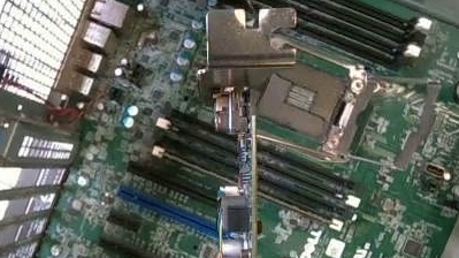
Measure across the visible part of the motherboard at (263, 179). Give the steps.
Actual size ≈ 28.8 cm
Edge pixels: (83, 109), (443, 249)
Size in pixels = sqrt((443 - 83)^2 + (249 - 109)^2) = 386 px
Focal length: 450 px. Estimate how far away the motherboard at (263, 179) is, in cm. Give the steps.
Distance = focal length * actual size / size in pixels = 450 * 28.8 / 386 = 33.6 cm
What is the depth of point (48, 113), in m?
0.312
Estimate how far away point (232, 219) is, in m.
0.149
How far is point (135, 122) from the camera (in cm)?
34.5
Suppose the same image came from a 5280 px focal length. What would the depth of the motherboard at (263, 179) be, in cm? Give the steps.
Distance = focal length * actual size / size in pixels = 5280 * 28.8 / 386 = 393.9 cm
